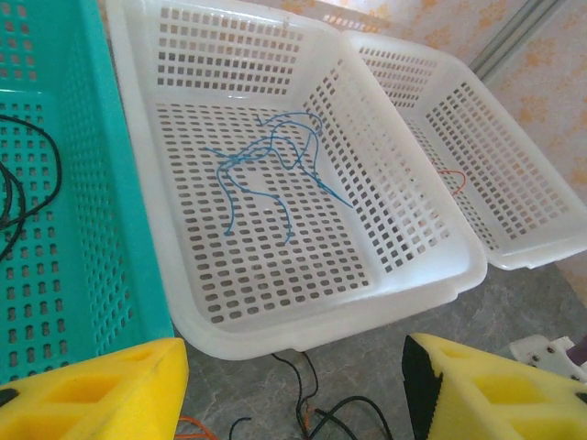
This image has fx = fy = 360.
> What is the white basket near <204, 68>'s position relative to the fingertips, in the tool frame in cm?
10.2 cm to the left / 5.1 cm up / 36.8 cm forward.
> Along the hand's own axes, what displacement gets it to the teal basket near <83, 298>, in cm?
15.1 cm to the left / 9.0 cm down / 13.6 cm forward.
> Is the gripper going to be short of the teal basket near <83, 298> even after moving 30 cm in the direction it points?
No.
